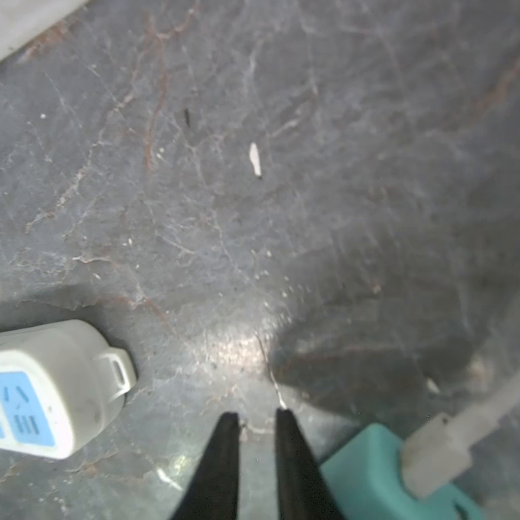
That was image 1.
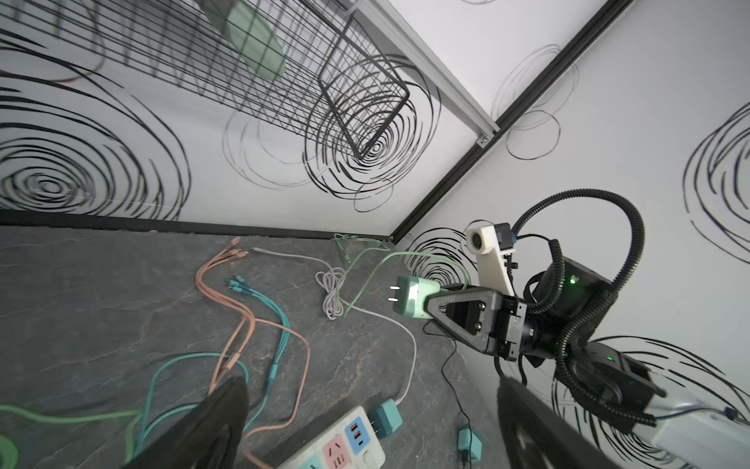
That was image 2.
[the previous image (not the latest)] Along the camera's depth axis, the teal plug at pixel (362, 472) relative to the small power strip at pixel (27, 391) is closer.
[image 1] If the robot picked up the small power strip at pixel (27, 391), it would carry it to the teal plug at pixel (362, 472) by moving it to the right in the frame.
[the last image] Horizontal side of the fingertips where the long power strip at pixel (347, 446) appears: left
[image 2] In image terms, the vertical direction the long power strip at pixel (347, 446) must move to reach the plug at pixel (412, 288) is up.
